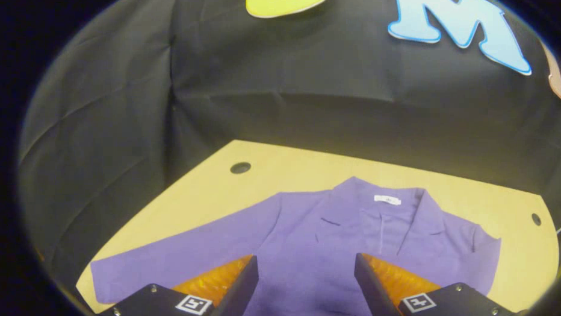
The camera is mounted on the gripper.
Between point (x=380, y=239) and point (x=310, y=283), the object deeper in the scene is point (x=380, y=239).
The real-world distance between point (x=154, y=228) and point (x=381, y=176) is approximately 512 millimeters.
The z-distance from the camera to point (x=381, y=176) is 401 millimeters.
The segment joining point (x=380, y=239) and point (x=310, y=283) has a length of 135 millimeters.
